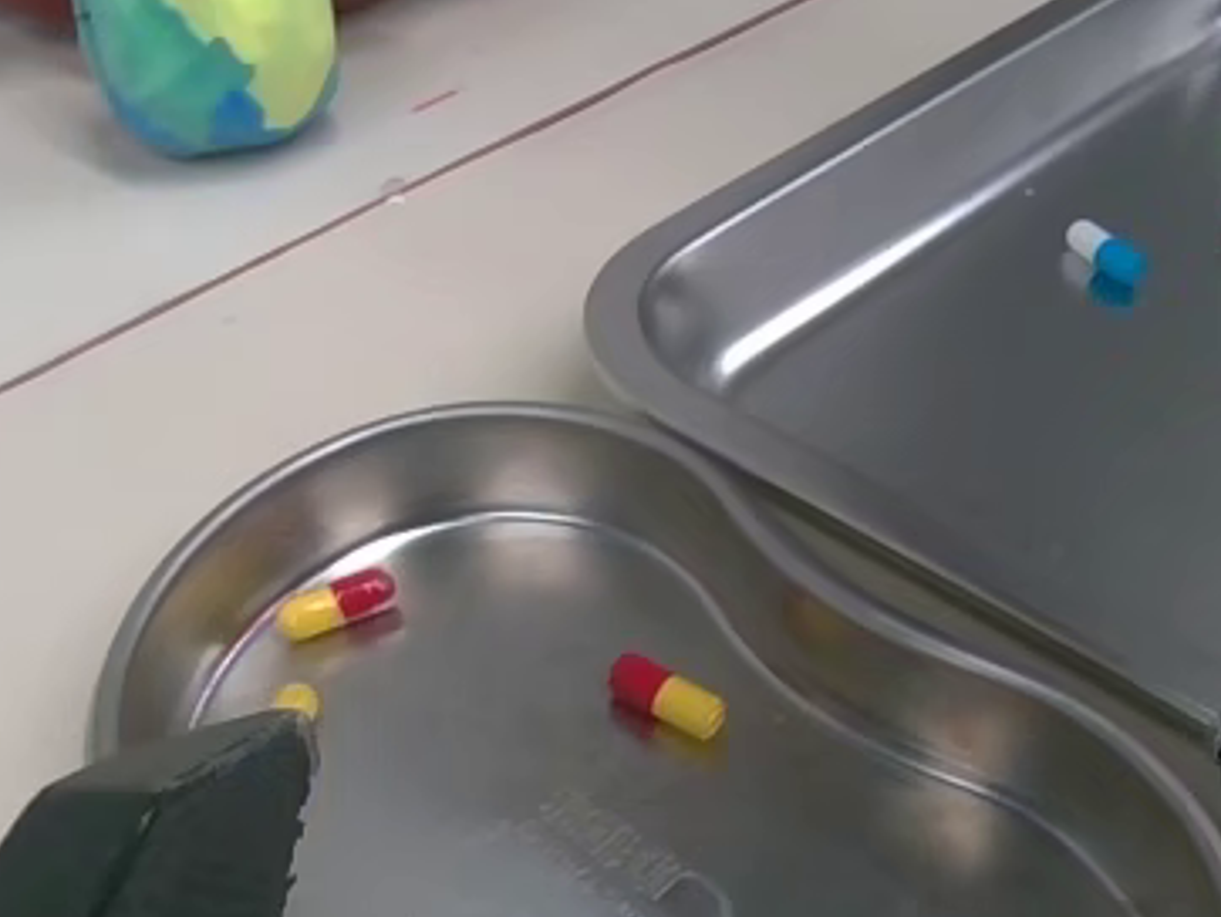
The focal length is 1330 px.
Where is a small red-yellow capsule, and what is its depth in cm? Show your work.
Pixel: (659, 696)
Edges: (611, 671), (719, 725)
Size in the image = sqrt((719 - 611)^2 + (725 - 671)^2) = 121 px
True size ≈ 2.0 cm
Distance = focal length * true size / size in the image = 1330 * 2.0 / 121 = 22.0 cm
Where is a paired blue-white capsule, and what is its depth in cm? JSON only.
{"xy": [1108, 257], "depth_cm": 29.8}
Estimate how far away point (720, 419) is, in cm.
23.5
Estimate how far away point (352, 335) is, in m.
0.290
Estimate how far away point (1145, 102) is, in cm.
36.0
